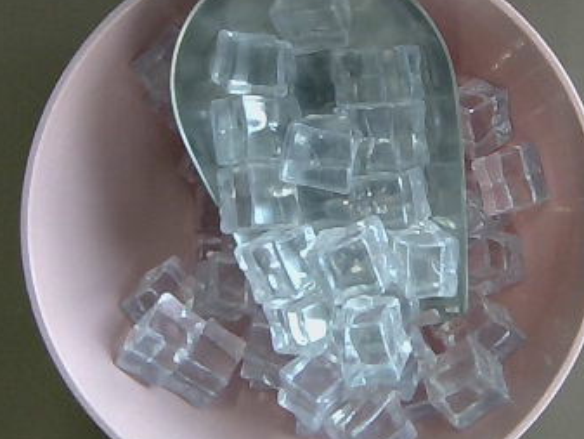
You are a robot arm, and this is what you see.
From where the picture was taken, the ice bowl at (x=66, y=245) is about 30.2 centimeters away.
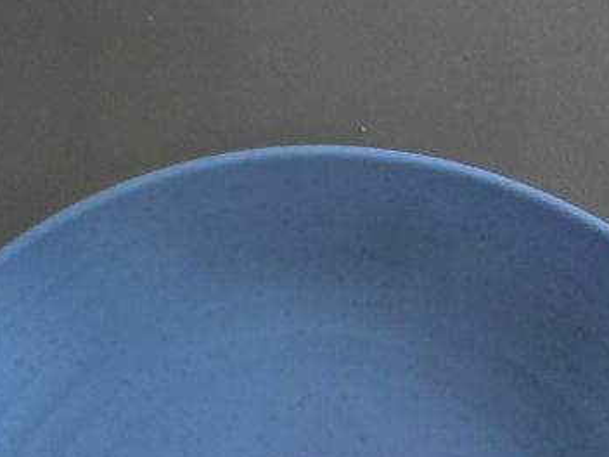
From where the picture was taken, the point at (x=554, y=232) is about 17.6 centimeters away.
